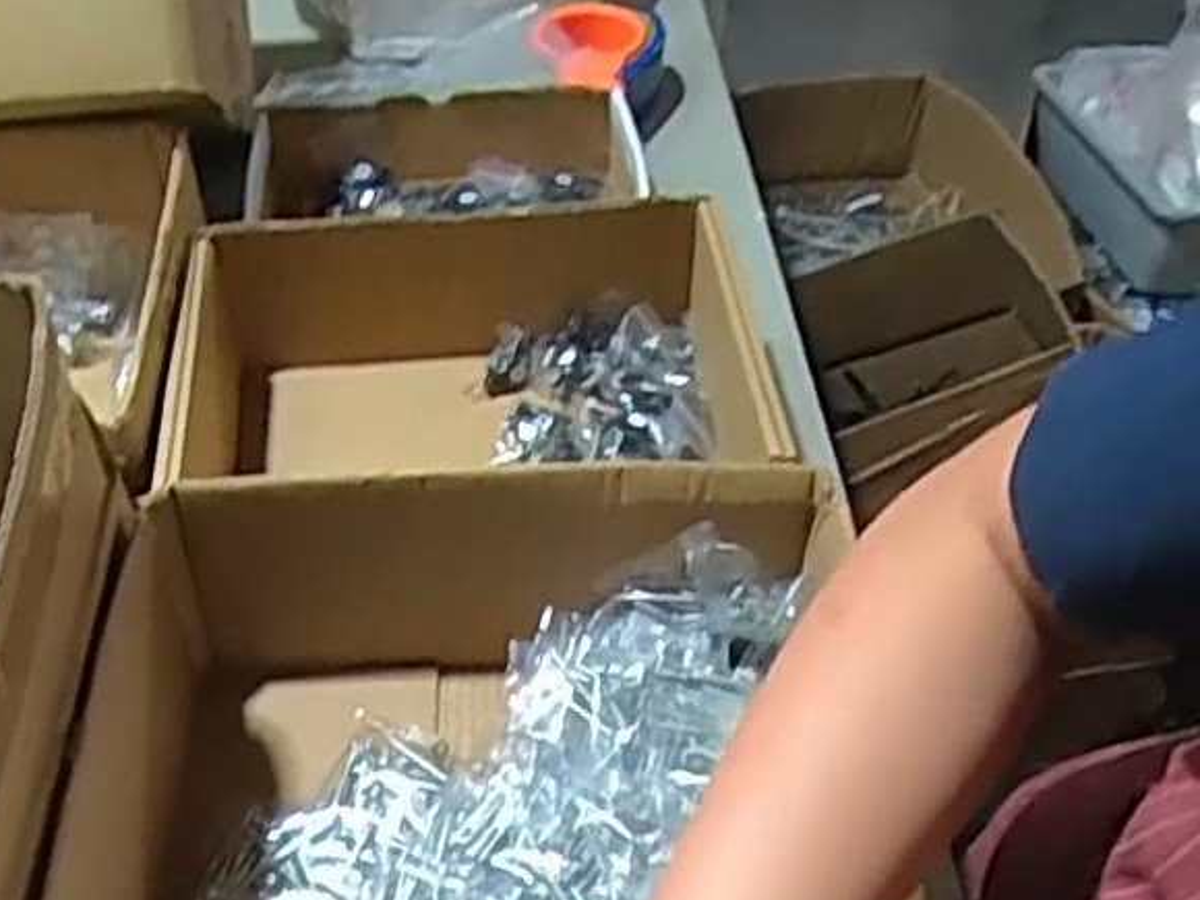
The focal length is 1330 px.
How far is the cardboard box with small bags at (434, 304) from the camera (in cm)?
69.9
